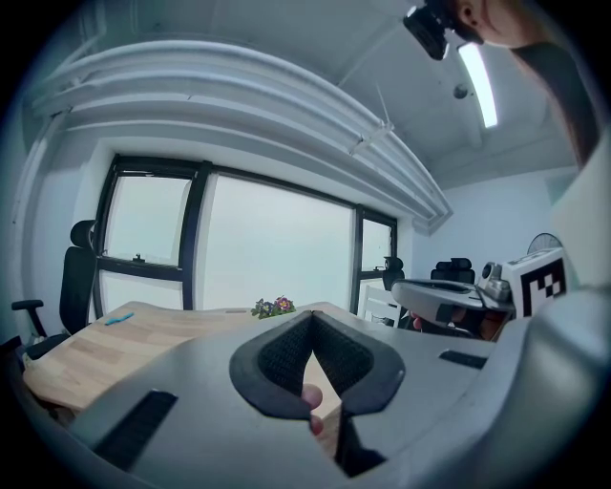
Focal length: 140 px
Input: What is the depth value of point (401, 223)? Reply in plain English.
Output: 204 cm from the camera.
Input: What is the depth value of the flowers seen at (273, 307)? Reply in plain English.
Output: 61 cm from the camera.
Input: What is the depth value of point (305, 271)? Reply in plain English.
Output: 141 cm from the camera.
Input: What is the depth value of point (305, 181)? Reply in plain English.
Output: 128 cm from the camera.
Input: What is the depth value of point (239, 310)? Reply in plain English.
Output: 78 cm from the camera.
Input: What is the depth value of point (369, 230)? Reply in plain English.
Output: 185 cm from the camera.
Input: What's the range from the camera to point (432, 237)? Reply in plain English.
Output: Approximately 227 cm.
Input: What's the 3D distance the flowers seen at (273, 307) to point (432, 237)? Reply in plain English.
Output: Estimated: 310 cm.
